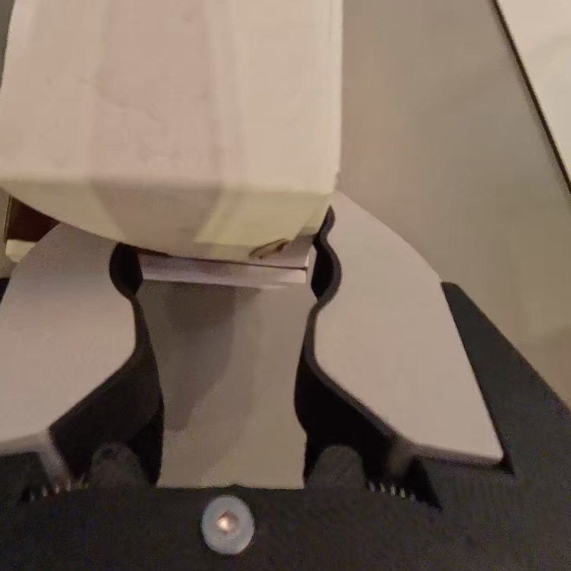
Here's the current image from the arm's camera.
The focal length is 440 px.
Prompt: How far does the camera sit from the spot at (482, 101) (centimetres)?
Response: 26.9 cm

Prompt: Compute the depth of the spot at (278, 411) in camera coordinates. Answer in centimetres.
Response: 21.2 cm

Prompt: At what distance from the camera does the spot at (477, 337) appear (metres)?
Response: 0.086 m

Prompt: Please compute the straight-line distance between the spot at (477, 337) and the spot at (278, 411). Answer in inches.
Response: 5.5 in

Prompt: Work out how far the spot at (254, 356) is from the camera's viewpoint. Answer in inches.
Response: 8.3 in

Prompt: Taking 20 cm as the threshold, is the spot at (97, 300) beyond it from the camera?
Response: no

